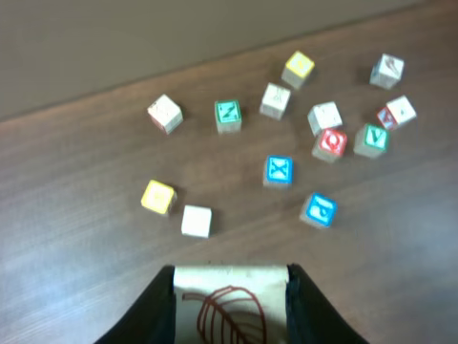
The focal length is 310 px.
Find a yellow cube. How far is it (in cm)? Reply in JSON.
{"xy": [158, 195], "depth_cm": 35.6}
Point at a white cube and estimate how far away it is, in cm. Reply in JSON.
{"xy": [197, 222], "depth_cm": 35.1}
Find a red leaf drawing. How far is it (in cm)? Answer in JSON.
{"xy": [233, 301], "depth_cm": 7.7}
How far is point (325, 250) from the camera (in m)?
0.377
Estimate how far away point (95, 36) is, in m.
0.330
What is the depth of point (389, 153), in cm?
41.4
